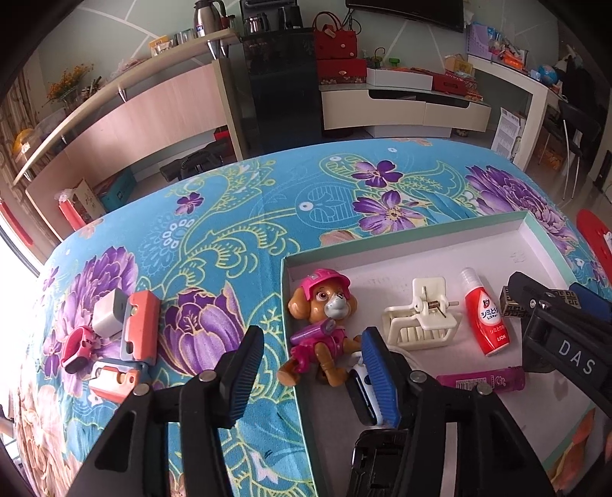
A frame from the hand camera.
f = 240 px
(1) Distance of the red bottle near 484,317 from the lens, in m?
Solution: 0.138 m
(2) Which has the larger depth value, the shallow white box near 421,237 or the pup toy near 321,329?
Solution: the shallow white box
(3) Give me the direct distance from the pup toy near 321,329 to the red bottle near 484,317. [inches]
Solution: 4.9 in
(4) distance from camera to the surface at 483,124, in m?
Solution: 1.156 m
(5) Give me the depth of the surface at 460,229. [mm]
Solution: 190 mm
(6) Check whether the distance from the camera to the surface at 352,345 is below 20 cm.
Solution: yes
